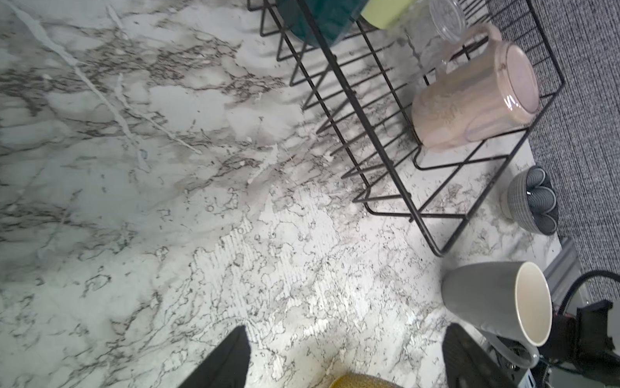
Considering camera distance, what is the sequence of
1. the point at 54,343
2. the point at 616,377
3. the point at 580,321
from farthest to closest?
1. the point at 580,321
2. the point at 616,377
3. the point at 54,343

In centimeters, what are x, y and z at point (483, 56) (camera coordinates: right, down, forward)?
(17.9, -13.3, 24.5)

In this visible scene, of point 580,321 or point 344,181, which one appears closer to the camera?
point 344,181

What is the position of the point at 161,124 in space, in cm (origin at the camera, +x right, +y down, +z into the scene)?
(-12.0, -5.4, 23.5)

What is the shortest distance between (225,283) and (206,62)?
0.190 m

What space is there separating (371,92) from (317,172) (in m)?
0.141

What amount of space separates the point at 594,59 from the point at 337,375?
72.2 cm

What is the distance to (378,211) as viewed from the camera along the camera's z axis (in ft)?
1.033

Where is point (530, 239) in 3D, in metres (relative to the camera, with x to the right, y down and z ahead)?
(0.439, 0.084, 0.463)

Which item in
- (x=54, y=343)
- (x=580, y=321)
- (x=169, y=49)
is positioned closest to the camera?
(x=54, y=343)

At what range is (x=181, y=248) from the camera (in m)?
0.225

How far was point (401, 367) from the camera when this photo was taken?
0.291 m

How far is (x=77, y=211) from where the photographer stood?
0.205m

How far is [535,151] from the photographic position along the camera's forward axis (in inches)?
22.67

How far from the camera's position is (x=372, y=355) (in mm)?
278

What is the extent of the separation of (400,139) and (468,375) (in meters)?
0.316

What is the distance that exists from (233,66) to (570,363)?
0.608 m

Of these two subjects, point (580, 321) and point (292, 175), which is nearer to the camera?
point (292, 175)

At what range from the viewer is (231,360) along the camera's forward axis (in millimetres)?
82

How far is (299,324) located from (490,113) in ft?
0.914

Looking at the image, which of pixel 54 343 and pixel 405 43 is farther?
pixel 405 43

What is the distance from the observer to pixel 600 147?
47.2cm

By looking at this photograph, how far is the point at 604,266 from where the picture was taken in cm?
50.6
